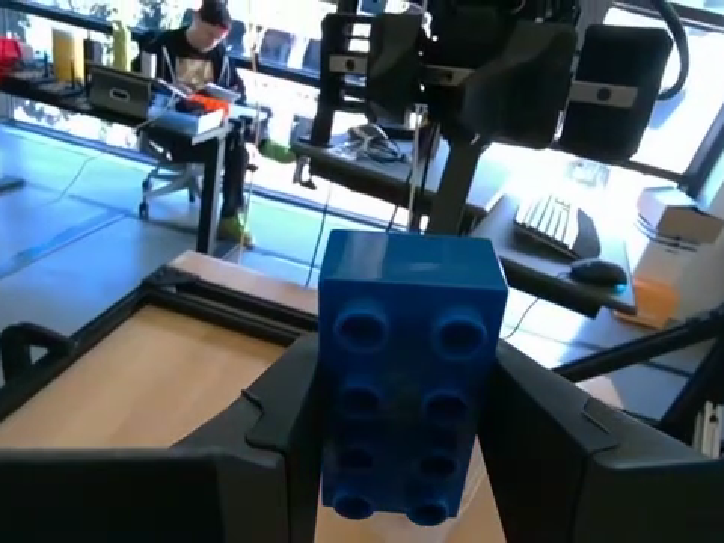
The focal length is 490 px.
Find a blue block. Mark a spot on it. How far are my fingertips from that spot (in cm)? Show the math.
Where the fingertips would meet: at (398, 361), depth ≈ 11.0 cm
Blue block: at (414, 291), depth ≈ 8.1 cm
Forward = object depth - fingertip depth = 8.1 - 11.0 = -2.9 cm
Right of the fingertips ≈ 0.0 cm
Down from the fingertips ≈ -1.6 cm
Total distance = √(forward² + right² + down²) = √((-2.9)² + 0.0² + (-1.6)²) = 3.3 cm
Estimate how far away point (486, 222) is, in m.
1.125
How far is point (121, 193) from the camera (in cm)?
317.4
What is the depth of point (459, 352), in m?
0.085
